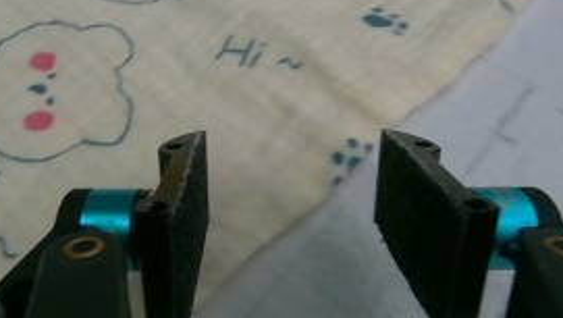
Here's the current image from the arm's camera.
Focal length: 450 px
From the camera, how far is the point at [431, 63]?
149 millimeters
please estimate depth for the point at [175, 292]
71 millimeters
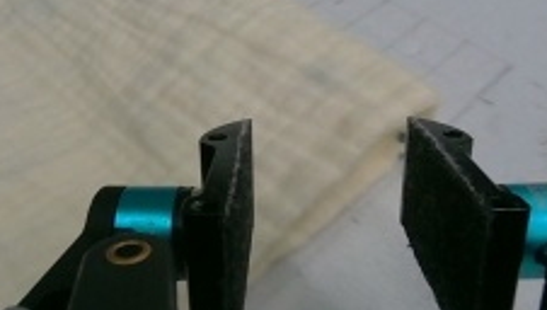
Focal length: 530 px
From the camera, how far is the point at [54, 299]?
68 millimeters
please estimate depth for the point at [298, 182]
163 millimeters
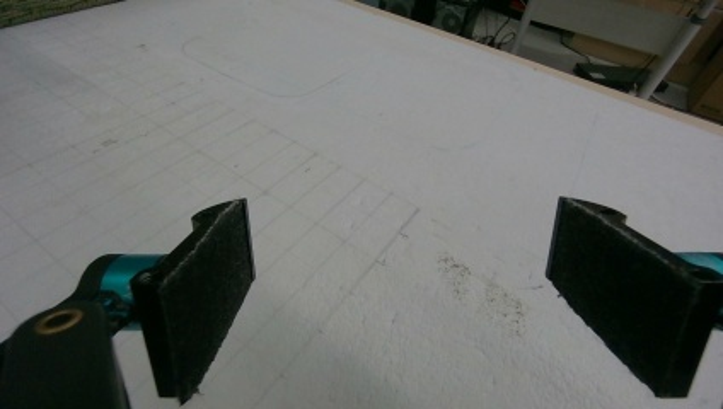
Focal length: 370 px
From the camera, how far is the point at [553, 278]?
99 millimeters
please estimate depth for the point at [490, 350]
163 millimeters
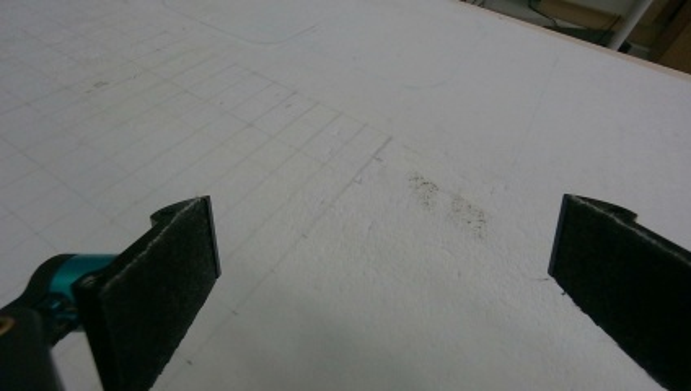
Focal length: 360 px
From the camera, how far is the point at [538, 28]?
379 millimeters
please estimate depth for the point at [561, 326]
156 millimeters
